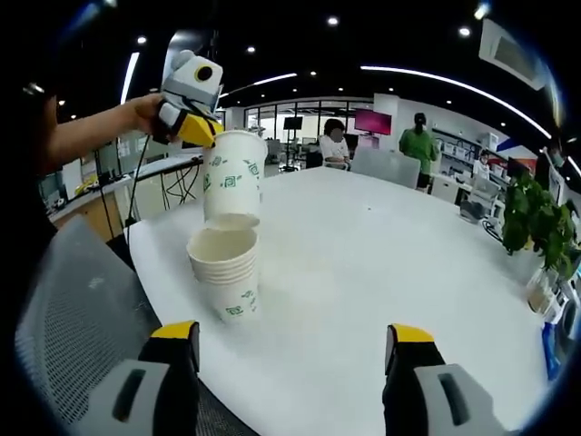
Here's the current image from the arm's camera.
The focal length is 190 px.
- What's the range from the camera to point column 428, row 248?
- 36.5 cm
- Quick one: depth of point column 385, row 125?
- 291.0 cm
- Depth of point column 226, row 369 from the viewer?
- 15.6 cm
- Am I right that point column 270, row 104 is closer to the camera than point column 429, row 246, or not?
- no
- What distance is point column 174, row 319 from the camera at?
- 20.4 cm
- What's the depth to point column 147, row 111?
- 17.3 cm
